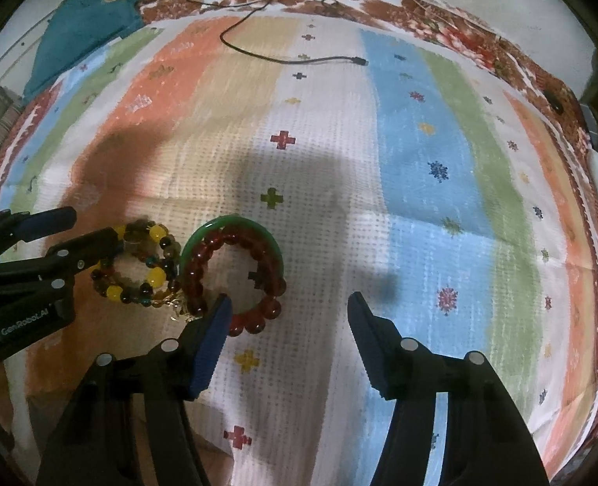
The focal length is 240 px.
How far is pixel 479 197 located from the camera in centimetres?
18.6

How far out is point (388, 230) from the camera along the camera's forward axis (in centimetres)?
16.2

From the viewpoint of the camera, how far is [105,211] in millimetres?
162

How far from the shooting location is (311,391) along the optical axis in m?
0.131

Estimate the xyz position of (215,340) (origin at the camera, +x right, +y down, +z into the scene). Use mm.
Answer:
(-34, 41, 90)

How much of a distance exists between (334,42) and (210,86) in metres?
0.201

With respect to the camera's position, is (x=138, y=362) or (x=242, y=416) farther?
(x=242, y=416)

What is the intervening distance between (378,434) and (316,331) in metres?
0.091

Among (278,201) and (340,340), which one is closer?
(340,340)

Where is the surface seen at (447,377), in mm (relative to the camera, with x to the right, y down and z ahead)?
(50, 45, 60)

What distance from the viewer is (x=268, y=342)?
0.465 feet

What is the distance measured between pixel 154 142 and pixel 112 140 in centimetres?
6.4

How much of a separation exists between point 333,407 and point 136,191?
22.5 centimetres

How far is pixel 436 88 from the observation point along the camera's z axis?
0.247m

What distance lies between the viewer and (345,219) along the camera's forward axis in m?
0.163

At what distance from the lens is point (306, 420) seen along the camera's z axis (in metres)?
0.124

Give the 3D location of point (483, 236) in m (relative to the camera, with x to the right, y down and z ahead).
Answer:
(0.166, -0.005, 0.171)

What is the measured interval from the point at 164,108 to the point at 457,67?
0.505 meters

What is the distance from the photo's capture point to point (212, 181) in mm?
174

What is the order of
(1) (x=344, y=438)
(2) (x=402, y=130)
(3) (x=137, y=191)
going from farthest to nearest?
(2) (x=402, y=130) > (3) (x=137, y=191) > (1) (x=344, y=438)

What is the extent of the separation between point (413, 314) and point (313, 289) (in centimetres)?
7.4

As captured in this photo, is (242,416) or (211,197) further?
(211,197)

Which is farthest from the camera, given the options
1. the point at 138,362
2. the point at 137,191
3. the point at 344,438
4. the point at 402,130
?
the point at 402,130
